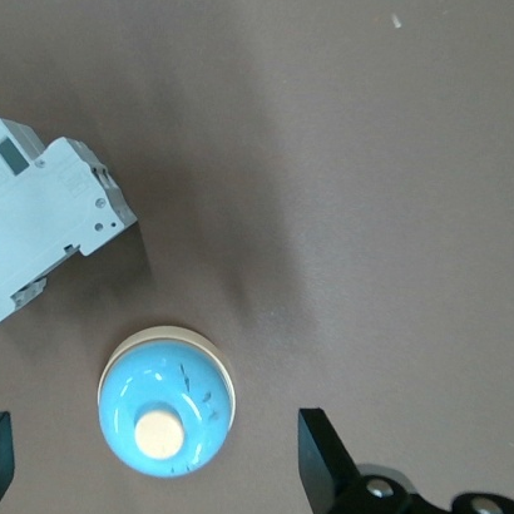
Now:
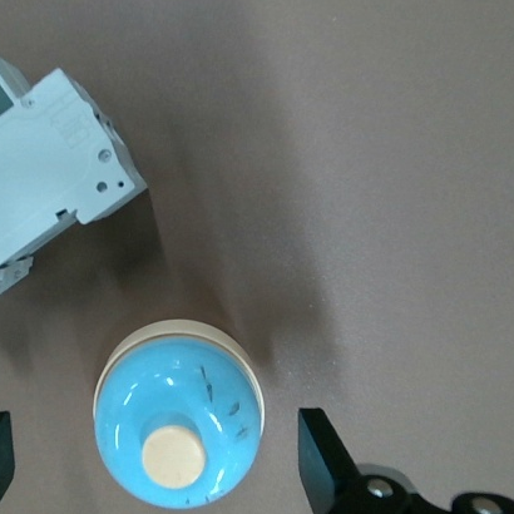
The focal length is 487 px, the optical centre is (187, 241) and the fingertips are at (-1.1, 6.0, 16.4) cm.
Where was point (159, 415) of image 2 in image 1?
[148, 403]
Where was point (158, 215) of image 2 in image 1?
[146, 241]
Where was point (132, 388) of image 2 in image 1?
[127, 381]
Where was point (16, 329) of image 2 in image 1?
[35, 334]
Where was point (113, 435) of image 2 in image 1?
[112, 418]
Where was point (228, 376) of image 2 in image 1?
[203, 371]
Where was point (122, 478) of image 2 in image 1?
[119, 452]
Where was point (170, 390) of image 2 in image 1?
[156, 383]
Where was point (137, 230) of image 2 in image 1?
[129, 253]
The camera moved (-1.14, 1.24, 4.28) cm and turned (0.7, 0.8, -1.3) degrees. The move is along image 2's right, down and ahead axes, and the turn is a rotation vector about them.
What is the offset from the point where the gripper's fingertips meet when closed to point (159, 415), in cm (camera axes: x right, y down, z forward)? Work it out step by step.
Same point in image 1: (148, 403)
Lens distortion: small
Without the rotation = (148, 403) rotated by (-0.7, -0.8, 1.3) degrees = (137, 409)
Disparity in x = 137 − 159 = -22 px
Pixels from centre = 137 − 187 = -50 px
Depth = (focal length × move right − pixels from centre × move ahead) ÷ disparity = (487 × (-1.14) − (-50) × 4.28) ÷ (-22) = (-555.18 − (-214)) ÷ (-22) = -341.18 ÷ (-22) = 15.5 cm
Right of the camera = (x − centre x) × depth ÷ focal length = (159 − 187) × 15.5 ÷ 487 = -0.9 cm
Down from the camera = (y − centre y) × depth ÷ focal length = (415 − 241) × 15.5 ÷ 487 = 5.5 cm
From the fingertips = (right, down, depth) − fingertips = (-0.9, 5.5, 15.5) − (-1.1, 6.0, 16.4) = (0.2, -0.5, -0.9) cm
Between the fingers? yes
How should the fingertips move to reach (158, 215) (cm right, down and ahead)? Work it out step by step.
Same point in image 1: (146, 241)
Lens distortion: small
Without the rotation = (146, 241) rotated by (-0.7, -0.8, 1.3) degrees = (139, 246)
Disparity in y = 246 − 215 = 31 px
Pixels from centre = 246 − 241 = 5 px
Depth = (focal length × move down − pixels from centre × move ahead) ÷ disparity = (487 × 1.24 − 5 × 4.28) ÷ 31 = (603.88 − 21.4) ÷ 31 = 582.48 ÷ 31 = 18.8 cm
Right of the camera = (x − centre x) × depth ÷ focal length = (158 − 187) × 18.8 ÷ 487 = -1.1 cm
Down from the camera = (y − centre y) × depth ÷ focal length = (215 − 241) × 18.8 ÷ 487 = -1.0 cm
From the fingertips = (right, down, depth) − fingertips = (-1.1, -1.0, 18.8) − (-1.1, 6.0, 16.4) = (0.0, -7.0, 2.4) cm
Between the fingers? no
